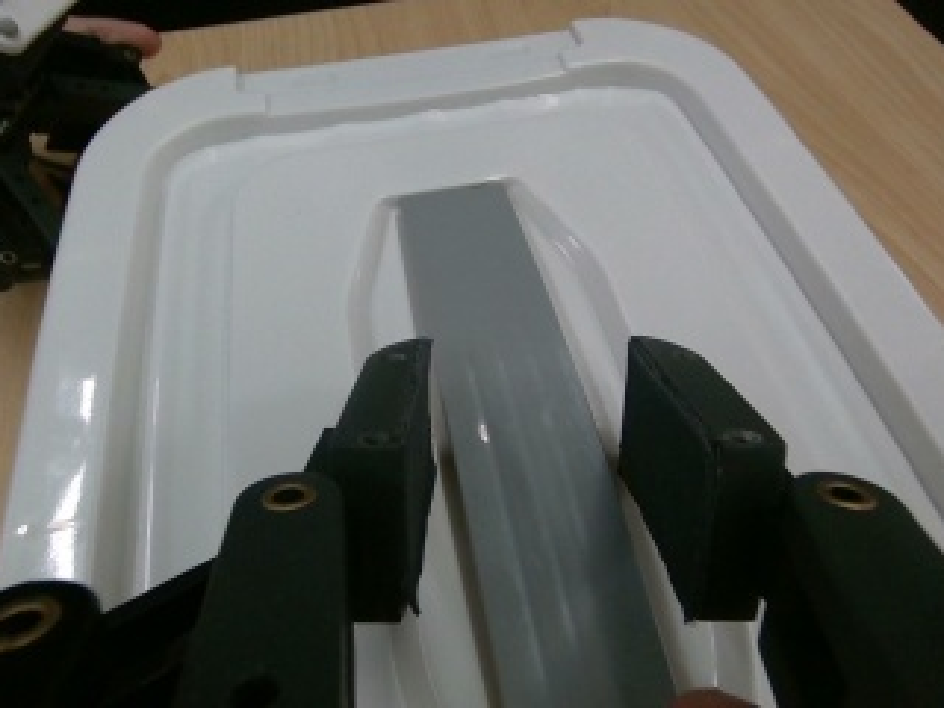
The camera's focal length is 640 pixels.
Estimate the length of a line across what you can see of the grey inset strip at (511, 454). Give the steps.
Real size ≈ 2.3 cm
Opposite edges: (459, 466), (597, 436)
Size in pixels = √((597 − 459)² + (466 − 436)²) = 141 px
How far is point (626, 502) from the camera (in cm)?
9.6
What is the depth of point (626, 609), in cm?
8.7
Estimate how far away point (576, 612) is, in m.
0.087
